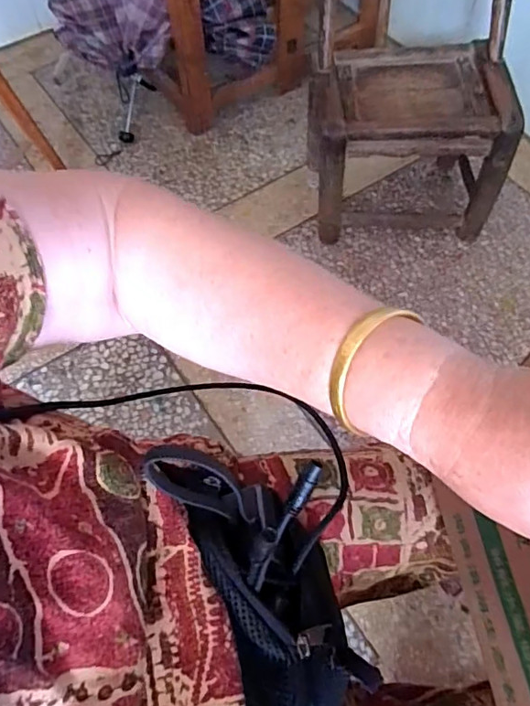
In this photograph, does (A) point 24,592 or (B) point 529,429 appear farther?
(A) point 24,592

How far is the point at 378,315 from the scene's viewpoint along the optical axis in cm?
23.3

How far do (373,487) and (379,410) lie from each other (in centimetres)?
25.5

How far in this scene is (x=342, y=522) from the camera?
446 mm

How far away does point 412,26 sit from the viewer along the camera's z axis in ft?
5.022

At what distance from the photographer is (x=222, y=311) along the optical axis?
261 millimetres

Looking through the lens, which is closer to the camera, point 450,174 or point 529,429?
point 529,429

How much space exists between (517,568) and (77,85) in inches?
68.00

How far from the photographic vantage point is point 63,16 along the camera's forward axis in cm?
126.2

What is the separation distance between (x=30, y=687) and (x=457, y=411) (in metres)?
0.204

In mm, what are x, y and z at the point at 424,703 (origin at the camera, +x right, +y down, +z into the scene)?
(133, 293, 416)

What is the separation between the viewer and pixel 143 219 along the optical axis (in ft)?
0.921

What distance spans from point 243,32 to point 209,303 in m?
1.166

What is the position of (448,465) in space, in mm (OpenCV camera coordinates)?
(73, 45, 202)

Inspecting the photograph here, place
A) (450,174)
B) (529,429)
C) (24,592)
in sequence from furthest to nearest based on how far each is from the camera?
(450,174), (24,592), (529,429)

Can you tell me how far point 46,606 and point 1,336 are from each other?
12.2 centimetres

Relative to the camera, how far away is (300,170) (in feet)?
4.425

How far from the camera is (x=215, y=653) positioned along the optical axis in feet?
0.932

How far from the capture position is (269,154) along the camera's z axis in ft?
4.582

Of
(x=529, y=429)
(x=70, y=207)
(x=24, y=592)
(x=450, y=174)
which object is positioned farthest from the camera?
(x=450, y=174)

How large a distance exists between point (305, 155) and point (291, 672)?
1250 mm

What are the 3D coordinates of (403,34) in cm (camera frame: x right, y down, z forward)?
(40.8, -93.2, 155.9)
